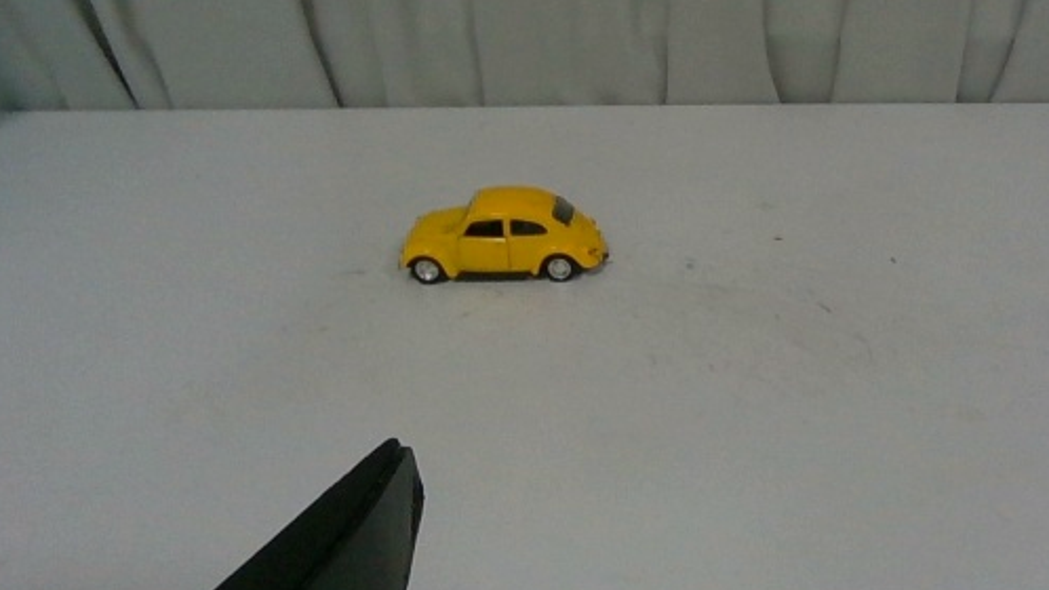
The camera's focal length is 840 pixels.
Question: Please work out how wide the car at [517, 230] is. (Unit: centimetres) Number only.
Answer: 4.8

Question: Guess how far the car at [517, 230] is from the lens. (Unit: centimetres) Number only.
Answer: 47.4

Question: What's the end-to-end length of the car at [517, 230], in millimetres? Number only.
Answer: 109

